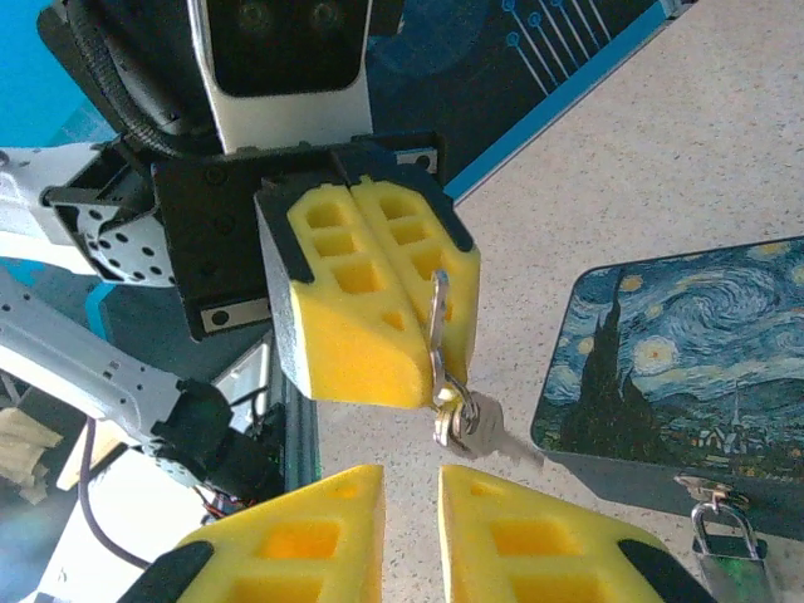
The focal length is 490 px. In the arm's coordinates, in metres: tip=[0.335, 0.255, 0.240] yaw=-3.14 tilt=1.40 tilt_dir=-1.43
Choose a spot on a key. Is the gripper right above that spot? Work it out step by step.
Key: at (484, 434)
Where the gripper would land: below the image
Gap right in the image ≈ 0.005 m
Gap up in the image ≈ 0.024 m
Image right, in the arm's axes = (cos(yaw), sin(yaw)) = (cos(-3.14), sin(-3.14)) = (-1.000, -0.002)
Image up, in the arm's axes = (-sin(yaw), cos(yaw)) = (0.002, -1.000)
Move = gap right · image right + gap up · image up = 0.005 · (-1.000, -0.002) + 0.024 · (0.002, -1.000) = (-0.005, -0.024) m
New position = tip + move = (0.335, 0.255) + (-0.005, -0.024) = (0.330, 0.231) m
Distance to move = √((-0.005)² + (-0.024)²) = 0.025 m
Lined up (within 0.02 m)? 0.025 ≥ 0.02, so no
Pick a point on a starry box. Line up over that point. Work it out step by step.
Starry box: at (679, 353)
Where the gripper would land: below the image
Gap right in the image ≈ 0.055 m
Gap up in the image ≈ 0.126 m
Image right, in the arm's axes = (cos(yaw), sin(yaw)) = (cos(-3.14), sin(-3.14)) = (-1.000, -0.002)
Image up, in the arm's axes = (-sin(yaw), cos(yaw)) = (0.002, -1.000)
Move = gap right · image right + gap up · image up = 0.055 · (-1.000, -0.002) + 0.126 · (0.002, -1.000) = (-0.055, -0.126) m
New position = tip + move = (0.335, 0.255) + (-0.055, -0.126) = (0.280, 0.129) m
Distance to move = √((-0.055)² + (-0.126)²) = 0.137 m
Lined up already (within 0.02 m)? 0.137 ≥ 0.02, so no
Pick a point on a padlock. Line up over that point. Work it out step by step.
Padlock: at (722, 534)
Where the gripper would land: below the image
Gap right in the image ≈ 0.029 m
Gap up in the image ≈ 0.070 m
Image right, in the arm's axes = (cos(yaw), sin(yaw)) = (cos(-3.14), sin(-3.14)) = (-1.000, -0.002)
Image up, in the arm's axes = (-sin(yaw), cos(yaw)) = (0.002, -1.000)
Move = gap right · image right + gap up · image up = 0.029 · (-1.000, -0.002) + 0.070 · (0.002, -1.000) = (-0.029, -0.070) m
New position = tip + move = (0.335, 0.255) + (-0.029, -0.070) = (0.306, 0.185) m
Distance to move = √((-0.029)² + (-0.070)²) = 0.076 m
Lined up already (within 0.02 m)? 0.076 ≥ 0.02, so no
